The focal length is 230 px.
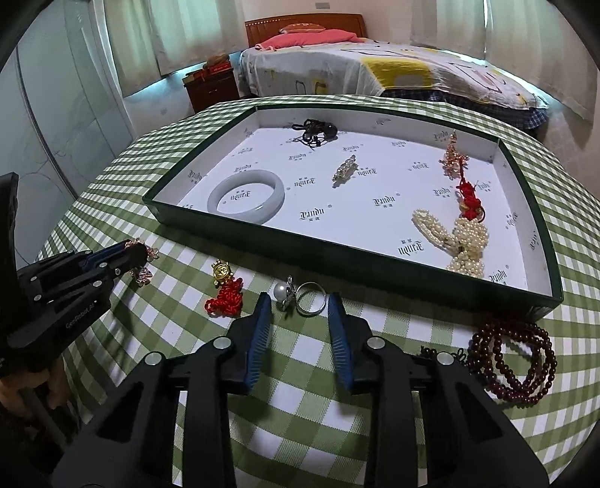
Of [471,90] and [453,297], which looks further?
[471,90]

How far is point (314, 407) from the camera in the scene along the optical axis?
0.309 feet

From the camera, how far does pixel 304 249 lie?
0.412 feet

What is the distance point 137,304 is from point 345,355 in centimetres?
16.2

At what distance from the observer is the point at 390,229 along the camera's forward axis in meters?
0.157

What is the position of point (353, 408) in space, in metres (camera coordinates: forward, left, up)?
(0.091, -0.026, -0.083)

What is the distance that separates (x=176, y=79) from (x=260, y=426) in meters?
2.650

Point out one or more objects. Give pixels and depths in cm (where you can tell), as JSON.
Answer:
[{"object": "bangle", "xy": [246, 197]}, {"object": "tray", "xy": [540, 297]}, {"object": "pearl ring", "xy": [300, 295]}, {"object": "counter", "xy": [300, 375], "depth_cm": 10.6}, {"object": "knotted charm", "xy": [225, 289], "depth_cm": 13.6}, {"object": "bead bracelet", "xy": [514, 360]}]

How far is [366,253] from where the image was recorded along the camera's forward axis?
0.347ft

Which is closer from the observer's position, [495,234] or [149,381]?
[149,381]

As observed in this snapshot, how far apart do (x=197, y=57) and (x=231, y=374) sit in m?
2.535

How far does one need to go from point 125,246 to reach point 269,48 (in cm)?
206.6

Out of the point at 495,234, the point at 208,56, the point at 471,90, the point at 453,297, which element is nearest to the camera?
the point at 453,297

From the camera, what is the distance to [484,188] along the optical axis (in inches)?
6.77

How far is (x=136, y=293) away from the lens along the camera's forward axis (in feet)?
0.500

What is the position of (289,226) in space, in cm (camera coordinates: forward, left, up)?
(17.2, 0.8, 1.1)

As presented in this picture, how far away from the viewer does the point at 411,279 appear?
10.7cm

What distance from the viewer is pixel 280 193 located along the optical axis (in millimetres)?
188
